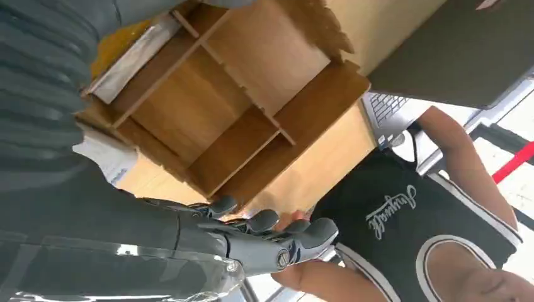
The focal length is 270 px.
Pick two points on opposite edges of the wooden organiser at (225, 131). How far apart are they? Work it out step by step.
Physical size ≈ 15.4 cm
Opposite edges: (168, 42), (291, 162)
Size in pixels = √((291 - 168)² + (162 - 42)²) = 172 px
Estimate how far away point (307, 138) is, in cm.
27.0
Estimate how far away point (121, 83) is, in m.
0.231
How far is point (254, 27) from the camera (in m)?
0.262
